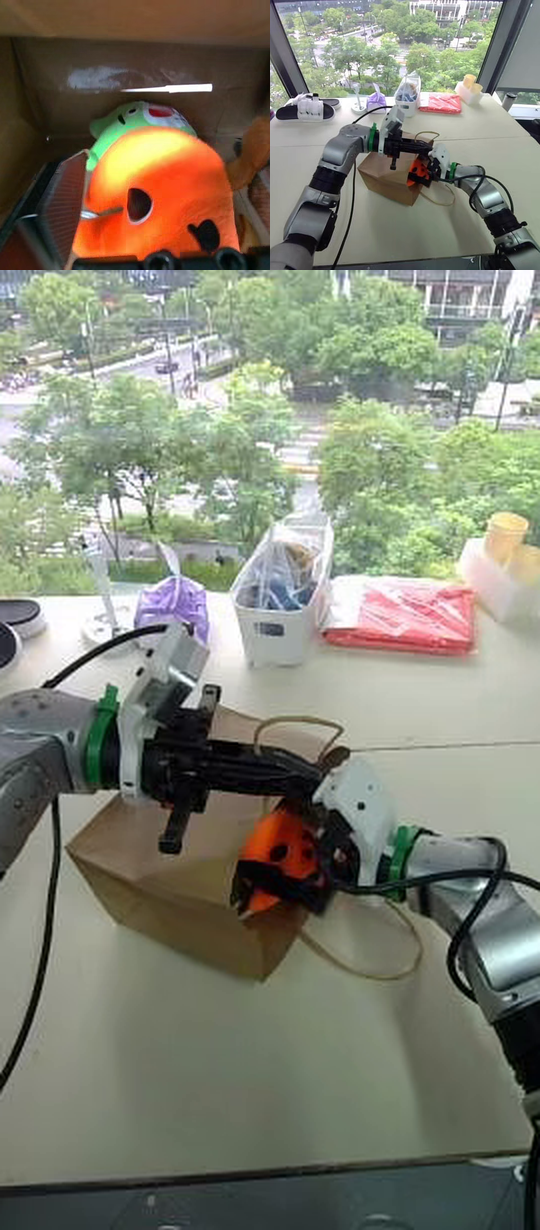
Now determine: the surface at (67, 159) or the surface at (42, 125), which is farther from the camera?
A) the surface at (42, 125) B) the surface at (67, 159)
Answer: A
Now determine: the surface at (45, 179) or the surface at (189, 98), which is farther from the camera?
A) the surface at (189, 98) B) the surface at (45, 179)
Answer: A
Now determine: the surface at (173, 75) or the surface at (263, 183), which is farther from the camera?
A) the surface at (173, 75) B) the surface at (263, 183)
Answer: A
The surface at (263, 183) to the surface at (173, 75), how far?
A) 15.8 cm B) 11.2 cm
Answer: A
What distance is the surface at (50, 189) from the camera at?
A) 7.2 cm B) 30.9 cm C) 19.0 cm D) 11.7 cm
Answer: A
